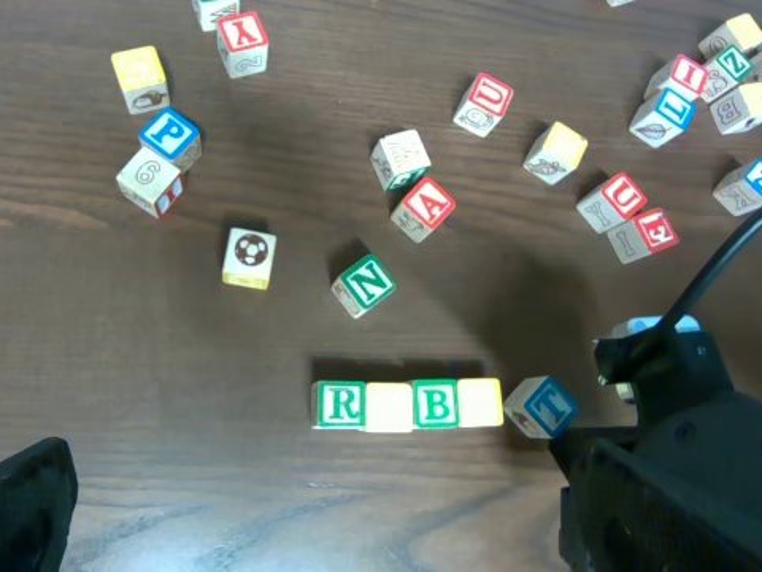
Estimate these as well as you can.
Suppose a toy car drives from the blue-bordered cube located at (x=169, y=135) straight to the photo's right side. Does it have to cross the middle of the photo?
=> yes
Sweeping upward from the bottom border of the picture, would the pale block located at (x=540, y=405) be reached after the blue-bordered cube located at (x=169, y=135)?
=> no
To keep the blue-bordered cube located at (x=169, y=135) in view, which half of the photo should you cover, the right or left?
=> right
